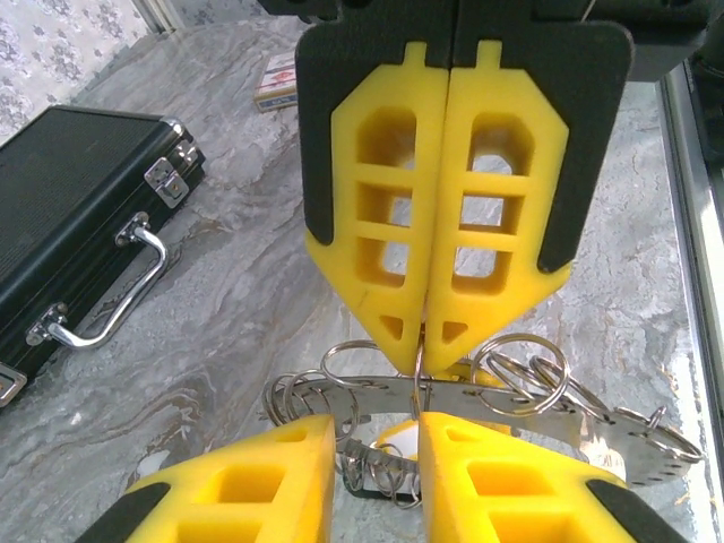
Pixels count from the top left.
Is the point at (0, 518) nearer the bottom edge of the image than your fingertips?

Yes.

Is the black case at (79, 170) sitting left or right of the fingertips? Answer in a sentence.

For alignment with the black case at (79, 170), the direction of travel is left.

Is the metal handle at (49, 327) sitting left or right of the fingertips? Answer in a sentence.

For alignment with the metal handle at (49, 327), the direction of travel is left.

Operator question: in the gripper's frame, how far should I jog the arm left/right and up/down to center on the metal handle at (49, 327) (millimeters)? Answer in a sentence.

To center the metal handle at (49, 327) on the tool axis, the gripper moves 239 mm to the left and 105 mm down.

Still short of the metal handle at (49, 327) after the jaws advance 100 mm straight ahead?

Yes.

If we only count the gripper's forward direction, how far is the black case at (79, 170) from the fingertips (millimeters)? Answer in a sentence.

Along where the gripper points, the separation between its tips and the black case at (79, 170) is 302 mm.

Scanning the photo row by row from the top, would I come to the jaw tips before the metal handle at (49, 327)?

No.

